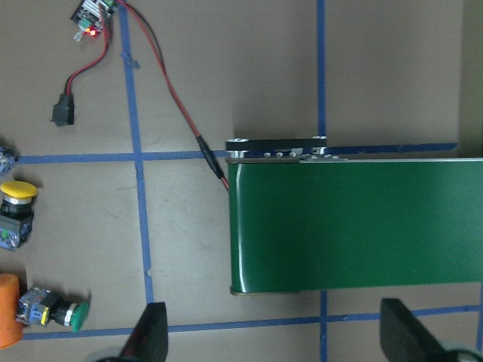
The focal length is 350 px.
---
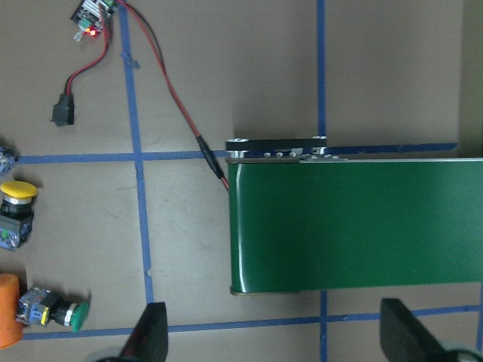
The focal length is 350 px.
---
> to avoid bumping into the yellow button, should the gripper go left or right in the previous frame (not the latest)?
right
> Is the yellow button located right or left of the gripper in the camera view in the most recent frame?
left
